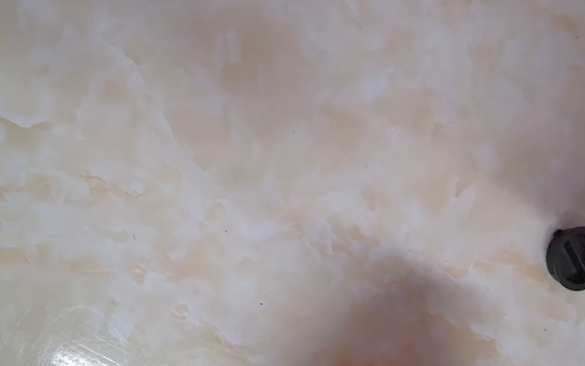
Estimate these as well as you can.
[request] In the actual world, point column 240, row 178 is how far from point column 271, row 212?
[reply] about 2.3 cm
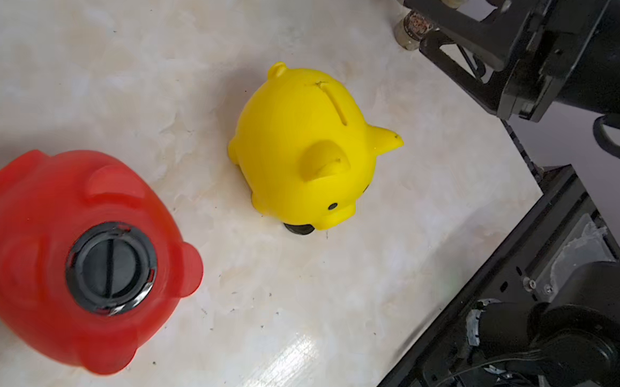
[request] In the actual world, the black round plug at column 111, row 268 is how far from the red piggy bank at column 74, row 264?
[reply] about 1.8 cm
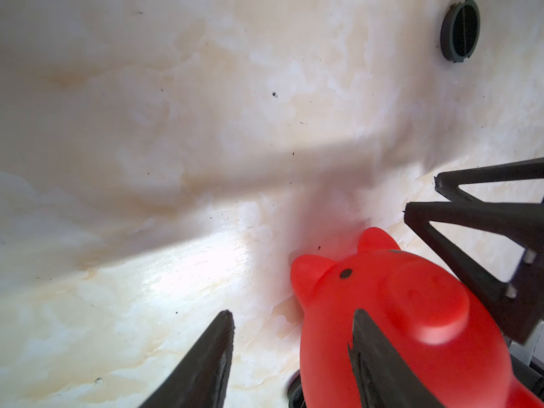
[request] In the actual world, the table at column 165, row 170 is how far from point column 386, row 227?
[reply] about 16.8 cm
